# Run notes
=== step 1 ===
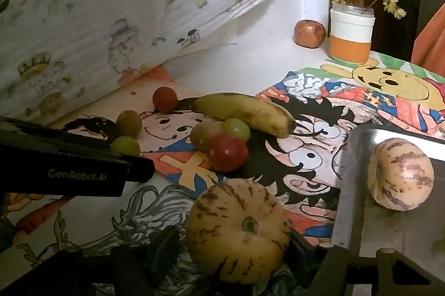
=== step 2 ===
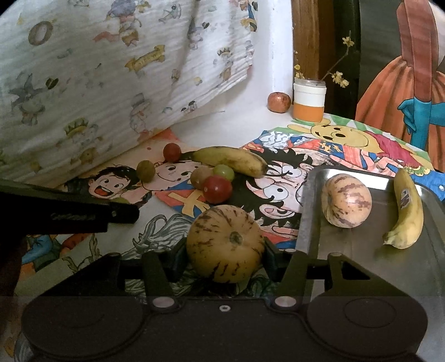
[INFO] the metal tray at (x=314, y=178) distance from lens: 9.4 in
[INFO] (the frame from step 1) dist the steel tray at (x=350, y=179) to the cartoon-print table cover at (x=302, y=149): 2.4 in
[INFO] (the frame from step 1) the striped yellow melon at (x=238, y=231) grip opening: 1.8 in
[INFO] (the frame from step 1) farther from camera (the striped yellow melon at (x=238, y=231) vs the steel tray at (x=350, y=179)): the steel tray
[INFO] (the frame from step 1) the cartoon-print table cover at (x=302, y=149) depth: 9.7 in
